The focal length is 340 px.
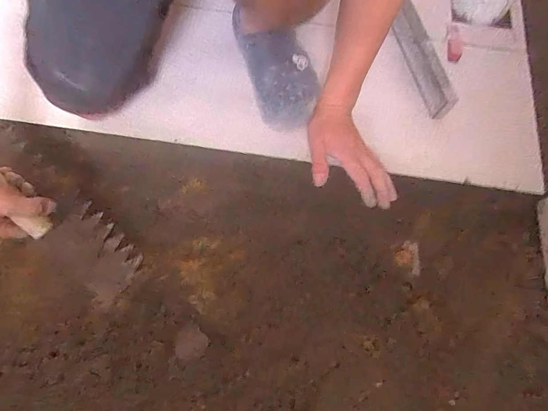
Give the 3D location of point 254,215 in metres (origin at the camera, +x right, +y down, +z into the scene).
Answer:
(-0.035, 0.017, 0.616)

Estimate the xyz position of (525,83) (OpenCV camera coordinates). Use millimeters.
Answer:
(459, -222, 629)

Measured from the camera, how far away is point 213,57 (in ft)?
2.04

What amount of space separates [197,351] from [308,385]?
0.592ft

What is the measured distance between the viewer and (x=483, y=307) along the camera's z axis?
0.57m

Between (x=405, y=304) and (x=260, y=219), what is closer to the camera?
(x=405, y=304)

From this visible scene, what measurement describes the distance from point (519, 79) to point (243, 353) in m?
0.69

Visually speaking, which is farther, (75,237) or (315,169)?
(75,237)

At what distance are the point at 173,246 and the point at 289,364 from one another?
278mm

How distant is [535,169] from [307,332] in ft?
1.50

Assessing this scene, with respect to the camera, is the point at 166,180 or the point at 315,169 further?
the point at 166,180

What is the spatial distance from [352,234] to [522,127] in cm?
35.5

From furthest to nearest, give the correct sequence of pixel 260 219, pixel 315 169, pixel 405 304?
pixel 260 219, pixel 405 304, pixel 315 169

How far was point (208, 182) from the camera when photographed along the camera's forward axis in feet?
2.04

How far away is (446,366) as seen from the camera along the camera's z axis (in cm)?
50.9

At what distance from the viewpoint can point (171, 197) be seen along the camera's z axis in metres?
0.62

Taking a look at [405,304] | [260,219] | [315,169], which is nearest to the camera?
[315,169]

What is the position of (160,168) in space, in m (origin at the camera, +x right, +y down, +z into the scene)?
(-0.207, -0.068, 0.626)

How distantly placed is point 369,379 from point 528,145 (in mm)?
476

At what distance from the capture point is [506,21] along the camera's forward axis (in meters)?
0.67

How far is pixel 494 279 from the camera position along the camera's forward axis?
58.2 cm

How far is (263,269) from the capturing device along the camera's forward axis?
1.958 feet

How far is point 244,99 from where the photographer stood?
2.016 ft
